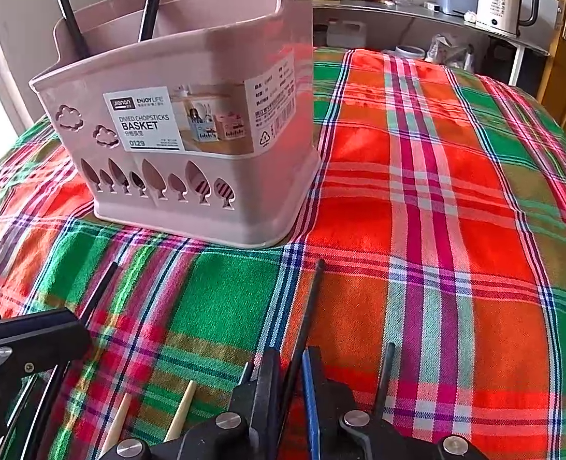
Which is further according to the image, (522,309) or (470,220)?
(470,220)

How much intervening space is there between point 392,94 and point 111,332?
1.043 ft

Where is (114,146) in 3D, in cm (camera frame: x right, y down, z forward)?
(-8.7, -4.7, 14.7)

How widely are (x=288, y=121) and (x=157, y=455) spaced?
0.463 feet

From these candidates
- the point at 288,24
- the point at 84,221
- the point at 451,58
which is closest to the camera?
the point at 288,24

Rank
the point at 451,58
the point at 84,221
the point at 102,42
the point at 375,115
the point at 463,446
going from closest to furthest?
the point at 463,446 → the point at 102,42 → the point at 84,221 → the point at 375,115 → the point at 451,58

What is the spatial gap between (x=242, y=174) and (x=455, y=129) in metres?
0.212

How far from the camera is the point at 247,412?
0.252 ft

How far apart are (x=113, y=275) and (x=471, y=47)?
4.813ft

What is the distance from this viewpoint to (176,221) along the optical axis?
0.176 meters

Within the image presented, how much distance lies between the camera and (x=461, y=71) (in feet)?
1.202

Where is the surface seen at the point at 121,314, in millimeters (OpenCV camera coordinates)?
(-82, 40, 142)

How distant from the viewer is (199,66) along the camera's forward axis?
101 millimetres

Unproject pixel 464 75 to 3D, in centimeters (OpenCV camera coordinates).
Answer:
(24.5, -22.3, 35.2)

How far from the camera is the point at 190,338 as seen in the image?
13.2cm

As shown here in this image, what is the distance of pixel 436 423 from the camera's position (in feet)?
0.315

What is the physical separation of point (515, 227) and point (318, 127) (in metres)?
0.162

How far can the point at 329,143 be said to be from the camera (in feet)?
0.743

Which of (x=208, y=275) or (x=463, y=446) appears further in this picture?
(x=208, y=275)

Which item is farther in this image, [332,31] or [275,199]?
[332,31]

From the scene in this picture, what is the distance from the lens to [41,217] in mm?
206

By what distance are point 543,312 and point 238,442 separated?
0.155 meters

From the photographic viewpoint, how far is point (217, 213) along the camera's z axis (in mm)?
162
